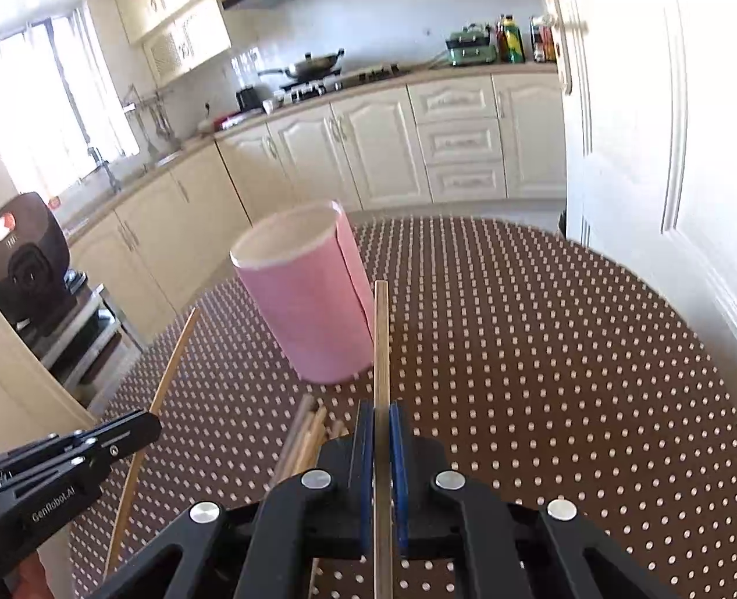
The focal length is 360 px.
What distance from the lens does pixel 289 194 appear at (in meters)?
2.058

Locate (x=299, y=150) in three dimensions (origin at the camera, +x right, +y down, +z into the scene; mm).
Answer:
(-383, -825, 1845)

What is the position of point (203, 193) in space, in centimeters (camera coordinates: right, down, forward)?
(-94.2, -61.4, 185.3)

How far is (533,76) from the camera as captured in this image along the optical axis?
1.264m

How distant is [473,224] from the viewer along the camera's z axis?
38.4 cm

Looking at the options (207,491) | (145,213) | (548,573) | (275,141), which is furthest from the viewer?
(275,141)

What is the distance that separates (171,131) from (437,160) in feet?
6.265

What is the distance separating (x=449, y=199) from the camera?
1.827 meters

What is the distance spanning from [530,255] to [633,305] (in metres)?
0.111

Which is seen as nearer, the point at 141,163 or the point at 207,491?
the point at 207,491

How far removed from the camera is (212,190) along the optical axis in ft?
6.280

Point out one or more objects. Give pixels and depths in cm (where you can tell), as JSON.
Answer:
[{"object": "white door", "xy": [671, 175], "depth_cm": 30.4}, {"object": "pink holder", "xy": [308, 303], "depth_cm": 21.8}, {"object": "dark appliance", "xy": [25, 263]}]

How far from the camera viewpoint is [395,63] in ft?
5.996

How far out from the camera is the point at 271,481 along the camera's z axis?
0.674 feet

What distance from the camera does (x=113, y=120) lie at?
172.2cm

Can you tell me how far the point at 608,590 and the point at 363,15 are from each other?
2.401 meters

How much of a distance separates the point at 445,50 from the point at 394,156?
31.43 inches

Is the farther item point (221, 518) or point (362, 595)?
point (362, 595)
